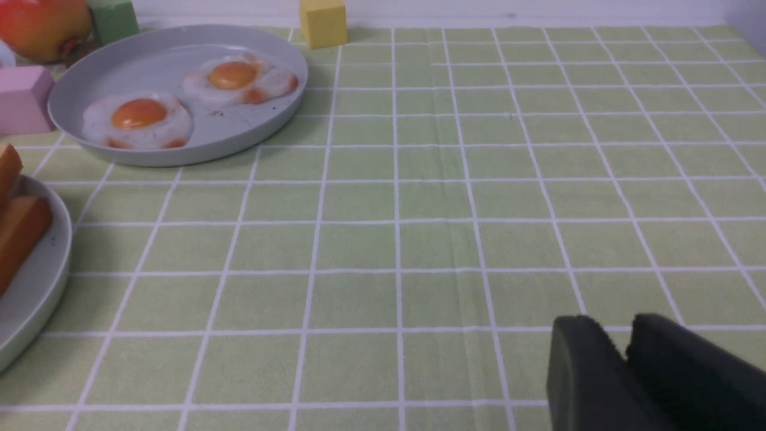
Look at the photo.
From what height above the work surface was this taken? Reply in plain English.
The lens's height over the work surface is 22.8cm.
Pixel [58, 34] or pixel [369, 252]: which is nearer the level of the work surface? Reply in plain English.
The one that's lower is pixel [369, 252].
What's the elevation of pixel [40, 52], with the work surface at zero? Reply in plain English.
Pixel [40, 52] is 1.9cm above the work surface.
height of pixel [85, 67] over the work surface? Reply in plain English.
Measured up from the work surface, pixel [85, 67] is at 1.7cm.
